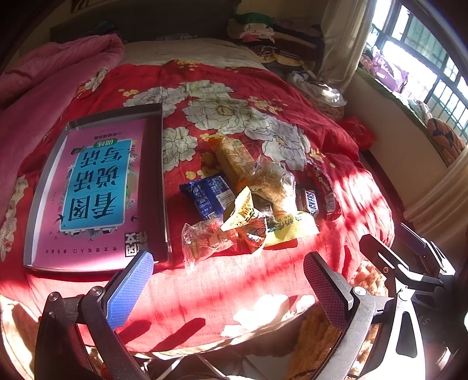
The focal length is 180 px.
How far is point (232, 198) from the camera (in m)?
0.226
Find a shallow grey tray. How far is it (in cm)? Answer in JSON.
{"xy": [161, 175], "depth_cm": 21.6}
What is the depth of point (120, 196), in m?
0.217
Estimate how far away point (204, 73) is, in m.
0.492
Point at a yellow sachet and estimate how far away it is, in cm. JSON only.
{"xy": [288, 226], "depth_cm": 22.7}
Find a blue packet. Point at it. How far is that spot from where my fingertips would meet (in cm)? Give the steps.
Where the fingertips would meet: at (230, 247), depth: about 13.1 cm
Blue packet: at (209, 195), depth: about 22.0 cm
Forward = object depth - fingertip depth = 22.0 - 13.1 = 8.9 cm
Right of the fingertips: about -2.6 cm
Down from the fingertips: about -4.0 cm
Distance = sqrt(forward^2 + right^2 + down^2) = sqrt(8.9^2 + (-2.6)^2 + (-4.0)^2) = 10.1 cm
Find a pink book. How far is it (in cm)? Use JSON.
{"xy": [96, 190], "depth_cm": 21.2}
